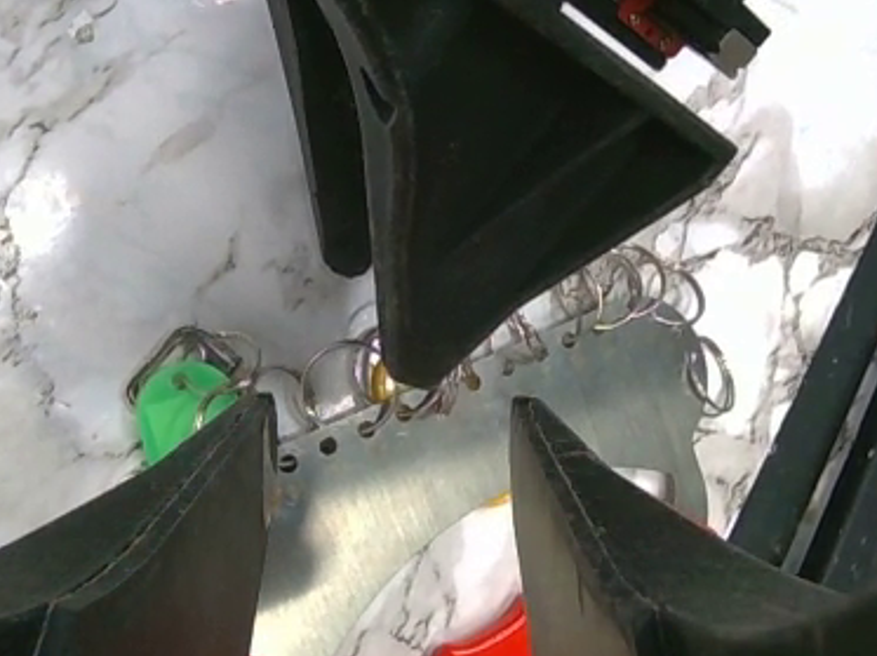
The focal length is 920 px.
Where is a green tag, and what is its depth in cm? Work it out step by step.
Location: (175, 391)
Edge pixels: (140, 429), (216, 370)
Apparent span = √((216 − 140)² + (429 − 370)²) = 96 px
True span ≈ 2.0 cm
Depth = focal length × true span ÷ apparent span = 920 × 2.0 ÷ 96 = 19.2 cm
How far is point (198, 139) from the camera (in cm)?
21.3
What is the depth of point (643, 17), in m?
0.146
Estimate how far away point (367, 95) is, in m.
0.138
